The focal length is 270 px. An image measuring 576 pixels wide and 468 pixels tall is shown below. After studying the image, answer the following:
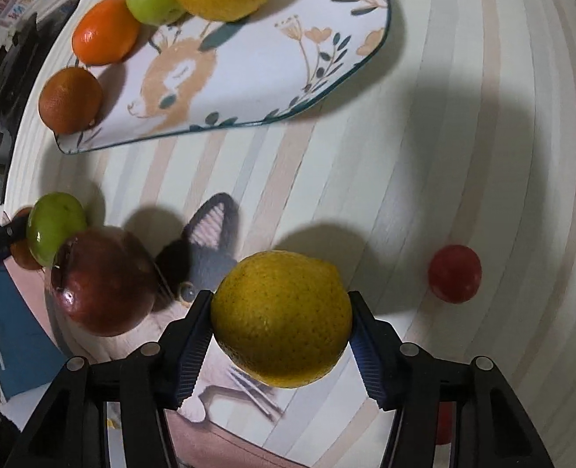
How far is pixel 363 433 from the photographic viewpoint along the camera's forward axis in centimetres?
11.6

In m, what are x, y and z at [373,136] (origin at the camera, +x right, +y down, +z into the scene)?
(0.039, -0.044, 0.115)

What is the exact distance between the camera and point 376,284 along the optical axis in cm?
11.6

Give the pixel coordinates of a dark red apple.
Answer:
(103,280)

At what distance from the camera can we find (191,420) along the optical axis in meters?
0.14

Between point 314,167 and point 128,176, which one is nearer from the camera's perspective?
point 314,167

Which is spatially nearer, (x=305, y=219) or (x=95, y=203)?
(x=305, y=219)

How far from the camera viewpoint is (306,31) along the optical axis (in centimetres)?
11.3

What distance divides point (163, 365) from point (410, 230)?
0.11 metres

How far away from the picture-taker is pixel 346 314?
0.09 meters

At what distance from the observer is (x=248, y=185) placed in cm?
13.1

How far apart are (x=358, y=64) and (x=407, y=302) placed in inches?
4.39

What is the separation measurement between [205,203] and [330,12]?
0.416 feet

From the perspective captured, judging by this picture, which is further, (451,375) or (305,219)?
(305,219)

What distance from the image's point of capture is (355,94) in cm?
11.5

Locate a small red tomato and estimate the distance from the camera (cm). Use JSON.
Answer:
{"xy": [454, 273], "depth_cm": 10.1}

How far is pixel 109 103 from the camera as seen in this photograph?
15.0 cm

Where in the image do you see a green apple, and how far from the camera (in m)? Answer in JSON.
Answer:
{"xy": [55, 232], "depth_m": 0.121}

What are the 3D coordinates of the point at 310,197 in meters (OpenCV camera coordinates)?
(0.010, -0.017, 0.123)

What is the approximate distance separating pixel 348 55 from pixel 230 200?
0.308ft

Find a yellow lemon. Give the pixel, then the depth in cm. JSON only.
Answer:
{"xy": [281, 317], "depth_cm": 8.2}
